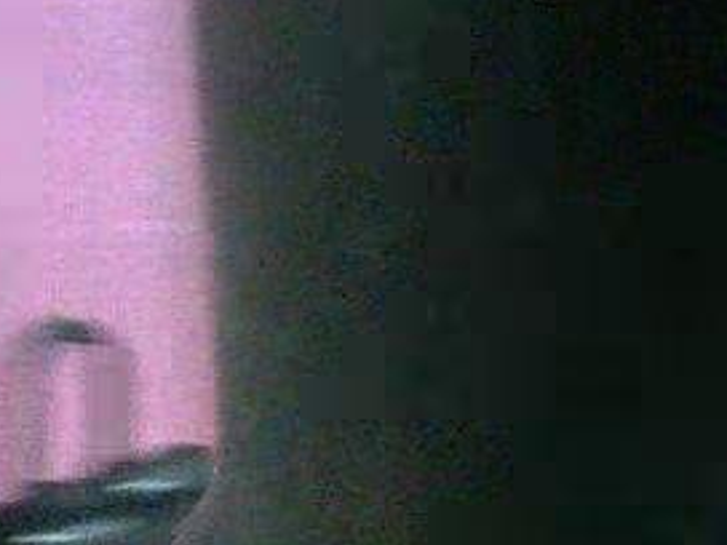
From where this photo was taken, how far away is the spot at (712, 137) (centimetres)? The depth is 6.7 centimetres.
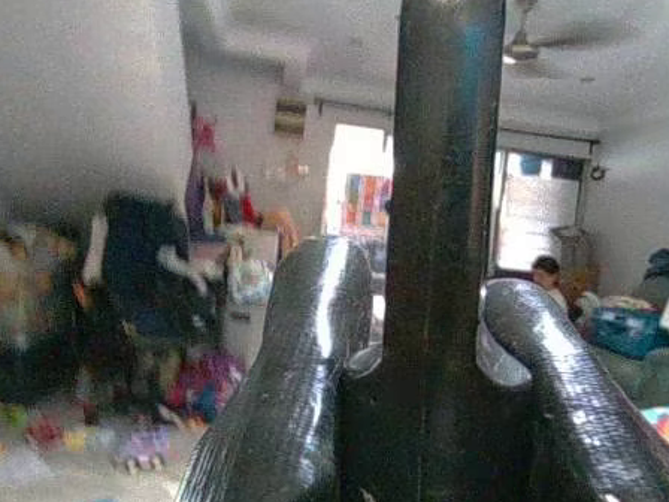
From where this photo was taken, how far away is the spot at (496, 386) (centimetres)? The depth is 6.2 centimetres.
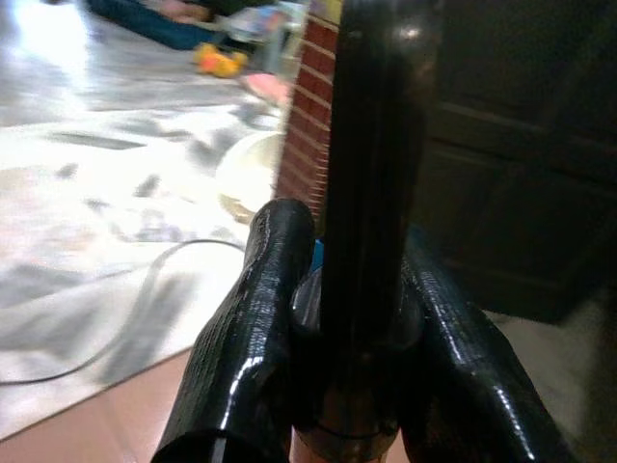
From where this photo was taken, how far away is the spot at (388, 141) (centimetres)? The depth is 6.3 centimetres.
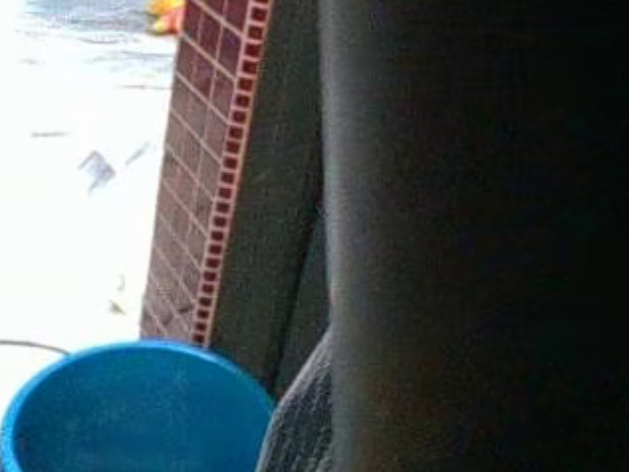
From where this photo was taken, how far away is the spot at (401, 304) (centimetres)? The depth is 8.2 centimetres.
